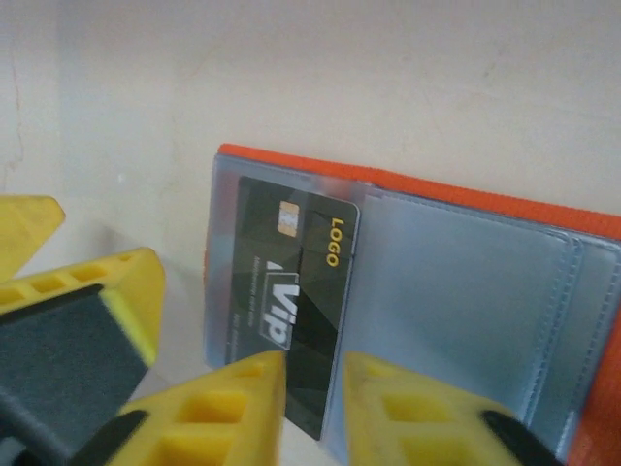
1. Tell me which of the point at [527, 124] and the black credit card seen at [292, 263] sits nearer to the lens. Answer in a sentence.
In the depth comparison of the point at [527, 124] and the black credit card seen at [292, 263], the closer one is the point at [527, 124].
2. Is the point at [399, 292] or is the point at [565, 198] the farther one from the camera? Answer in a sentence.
Of the point at [399, 292] and the point at [565, 198], the camera is farther from the point at [399, 292].
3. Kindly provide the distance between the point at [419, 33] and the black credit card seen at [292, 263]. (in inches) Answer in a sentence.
Measured point to point, the point at [419, 33] and the black credit card seen at [292, 263] are 3.3 inches apart.
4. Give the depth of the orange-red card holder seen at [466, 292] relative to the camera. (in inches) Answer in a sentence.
The distance between the lens and the orange-red card holder seen at [466, 292] is 4.1 inches.
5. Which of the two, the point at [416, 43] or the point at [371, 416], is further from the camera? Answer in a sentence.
Ranking the point at [416, 43] and the point at [371, 416] by depth, the farther comes out as the point at [416, 43].
